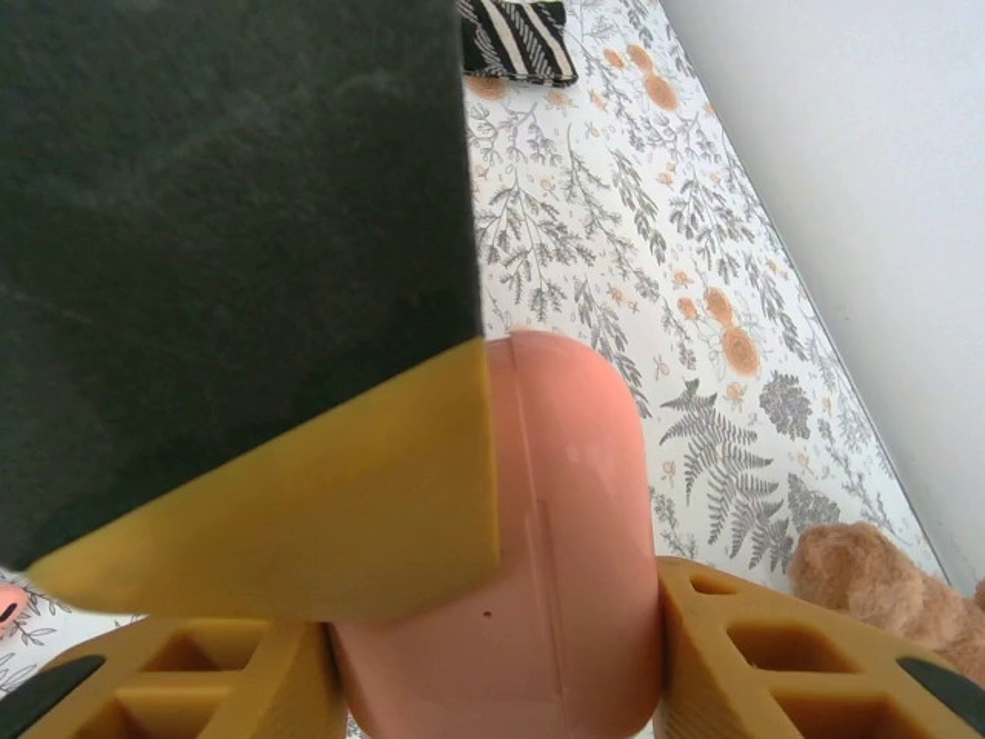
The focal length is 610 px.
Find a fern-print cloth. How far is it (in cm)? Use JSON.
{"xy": [627, 239], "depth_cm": 47.2}
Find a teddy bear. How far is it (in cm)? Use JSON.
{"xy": [850, 570], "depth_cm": 30.9}
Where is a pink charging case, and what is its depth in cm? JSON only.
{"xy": [548, 653], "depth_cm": 7.3}
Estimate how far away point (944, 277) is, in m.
0.527
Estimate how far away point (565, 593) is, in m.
0.071
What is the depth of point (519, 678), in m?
0.073
